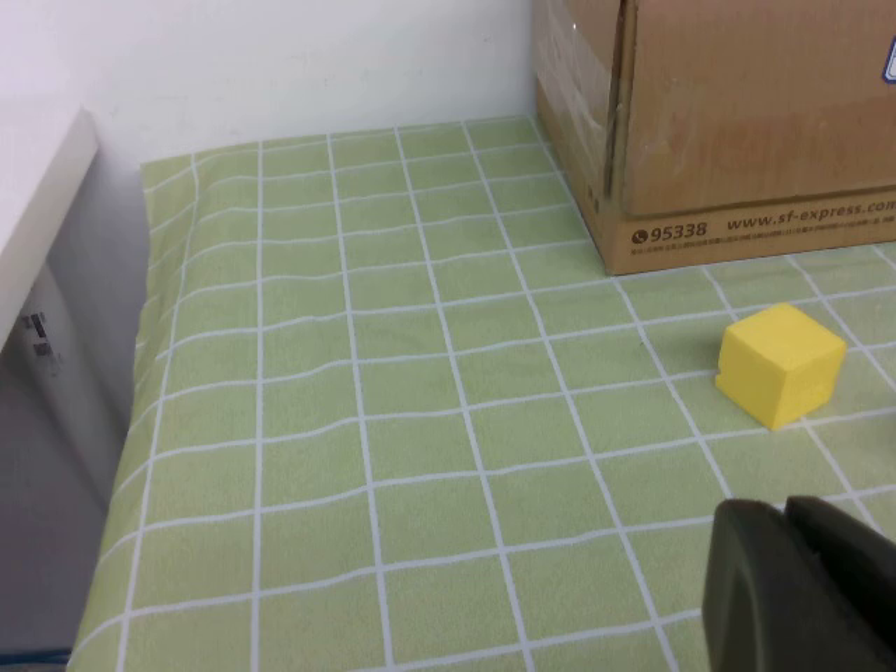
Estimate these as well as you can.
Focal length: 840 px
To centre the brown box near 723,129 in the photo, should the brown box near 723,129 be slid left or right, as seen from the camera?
left

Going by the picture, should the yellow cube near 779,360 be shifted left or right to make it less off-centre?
left

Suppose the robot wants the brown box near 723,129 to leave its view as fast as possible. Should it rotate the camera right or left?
left

